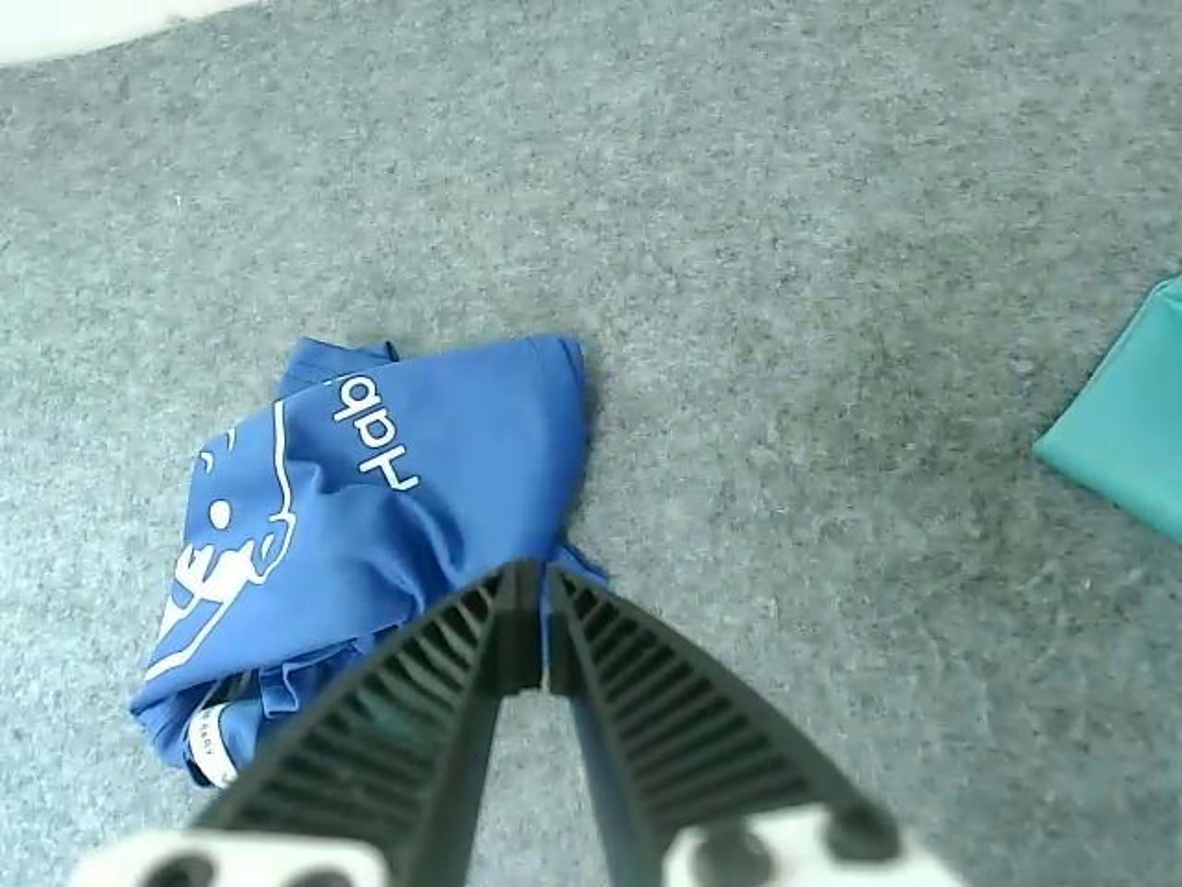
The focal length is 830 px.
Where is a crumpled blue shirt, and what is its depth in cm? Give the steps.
Location: (379, 490)
Endpoints: (162, 617), (587, 388)
Size in the image = sqrt((587 - 162)**2 + (617 - 388)**2) = 483 px
True size ~ 19.1 cm
Depth = focal length * true size / size in the image = 830 * 19.1 / 483 = 32.8 cm
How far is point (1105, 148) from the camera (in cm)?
32.9
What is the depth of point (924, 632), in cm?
29.7
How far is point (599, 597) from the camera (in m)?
0.12
